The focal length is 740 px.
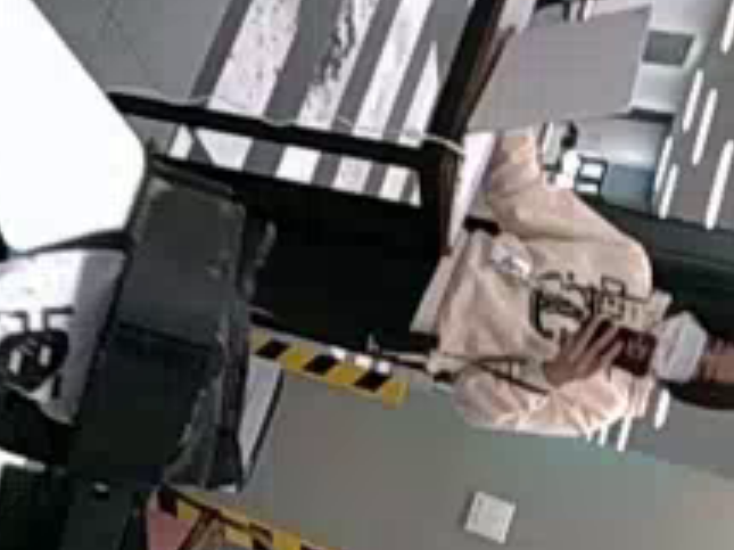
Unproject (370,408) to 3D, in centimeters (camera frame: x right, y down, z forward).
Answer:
(0.5, 43.7, 243.5)

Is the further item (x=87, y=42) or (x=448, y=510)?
(x=448, y=510)

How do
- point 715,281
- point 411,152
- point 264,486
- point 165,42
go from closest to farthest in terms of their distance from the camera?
point 411,152
point 715,281
point 165,42
point 264,486

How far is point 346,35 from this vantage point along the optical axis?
358.0cm

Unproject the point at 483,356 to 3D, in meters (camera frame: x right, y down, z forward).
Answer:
(0.243, 0.180, 1.661)

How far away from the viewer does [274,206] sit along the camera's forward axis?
6.125ft

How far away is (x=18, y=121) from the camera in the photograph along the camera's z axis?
53.0 centimetres

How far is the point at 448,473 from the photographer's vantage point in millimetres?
2302

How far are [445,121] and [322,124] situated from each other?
228.7 centimetres

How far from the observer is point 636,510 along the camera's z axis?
2.17 metres

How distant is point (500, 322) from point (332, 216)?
18.57 inches

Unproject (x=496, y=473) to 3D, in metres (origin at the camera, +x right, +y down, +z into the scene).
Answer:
(0.378, 0.595, 2.272)

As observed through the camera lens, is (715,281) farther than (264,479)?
No

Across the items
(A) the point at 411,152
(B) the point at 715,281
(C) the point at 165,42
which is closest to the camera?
(A) the point at 411,152

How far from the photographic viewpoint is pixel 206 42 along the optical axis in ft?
7.59

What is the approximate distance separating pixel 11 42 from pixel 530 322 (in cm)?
130.5

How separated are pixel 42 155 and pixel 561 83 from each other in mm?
980

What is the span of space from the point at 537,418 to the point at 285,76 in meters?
1.90

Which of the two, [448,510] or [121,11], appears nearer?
[121,11]

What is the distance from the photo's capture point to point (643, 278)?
1680mm

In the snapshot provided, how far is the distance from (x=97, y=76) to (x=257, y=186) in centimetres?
49.0

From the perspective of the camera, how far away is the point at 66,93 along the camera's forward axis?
57.9 centimetres

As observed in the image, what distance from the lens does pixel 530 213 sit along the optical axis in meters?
1.69
